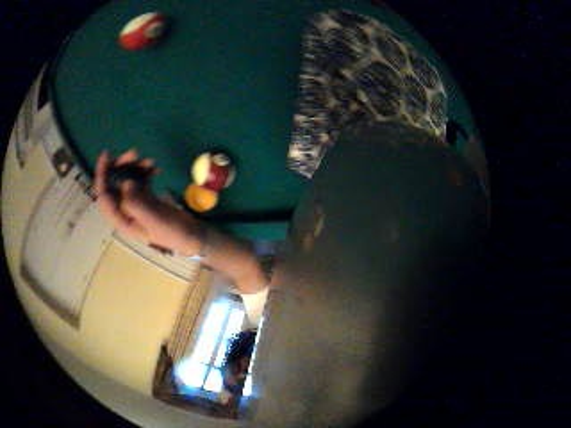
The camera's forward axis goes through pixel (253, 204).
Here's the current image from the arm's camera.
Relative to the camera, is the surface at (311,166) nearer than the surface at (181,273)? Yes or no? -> Yes.
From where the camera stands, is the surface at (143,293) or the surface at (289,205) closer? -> The surface at (289,205).
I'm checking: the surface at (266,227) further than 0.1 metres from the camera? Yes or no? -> Yes.
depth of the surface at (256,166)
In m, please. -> Around 0.202 metres.
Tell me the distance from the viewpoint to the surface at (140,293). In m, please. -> Around 1.538 metres.
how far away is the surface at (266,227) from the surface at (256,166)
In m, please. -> Around 0.121 metres.
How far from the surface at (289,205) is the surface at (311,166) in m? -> Around 0.096 metres.
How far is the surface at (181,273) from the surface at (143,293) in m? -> Around 0.744 metres.
